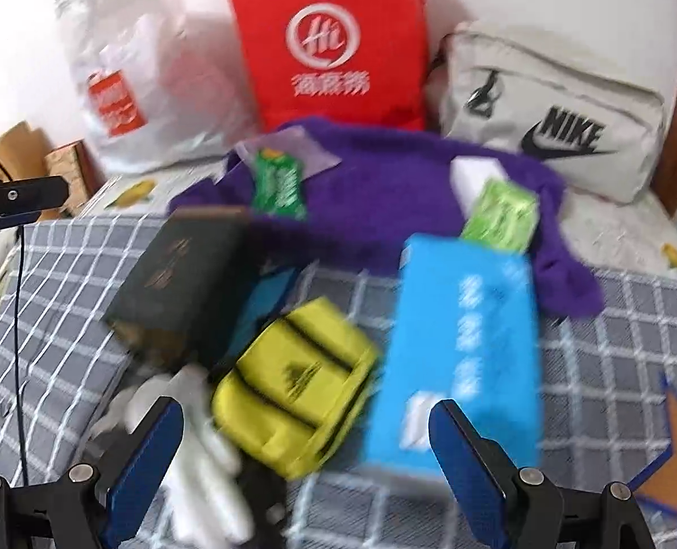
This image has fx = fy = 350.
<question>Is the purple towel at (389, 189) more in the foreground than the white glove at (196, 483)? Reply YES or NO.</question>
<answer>NO</answer>
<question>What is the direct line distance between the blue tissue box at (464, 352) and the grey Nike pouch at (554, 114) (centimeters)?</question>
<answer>roughly 34 centimeters</answer>
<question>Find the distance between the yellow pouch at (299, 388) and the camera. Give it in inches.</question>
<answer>roughly 8 inches</answer>
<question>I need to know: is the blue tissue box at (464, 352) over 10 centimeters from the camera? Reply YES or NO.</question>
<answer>YES</answer>
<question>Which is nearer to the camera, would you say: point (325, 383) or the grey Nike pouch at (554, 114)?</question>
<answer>point (325, 383)</answer>
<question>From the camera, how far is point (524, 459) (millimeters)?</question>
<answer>roughly 130 millimeters</answer>
